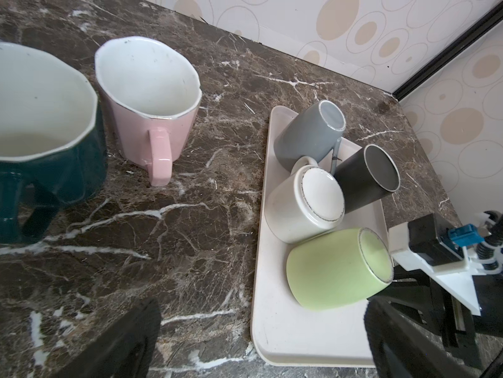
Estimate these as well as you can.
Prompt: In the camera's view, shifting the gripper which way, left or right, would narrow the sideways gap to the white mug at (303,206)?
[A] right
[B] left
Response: A

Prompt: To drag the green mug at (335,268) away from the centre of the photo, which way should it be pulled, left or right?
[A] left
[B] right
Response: B

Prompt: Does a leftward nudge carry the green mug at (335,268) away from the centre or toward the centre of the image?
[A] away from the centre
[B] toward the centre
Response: B

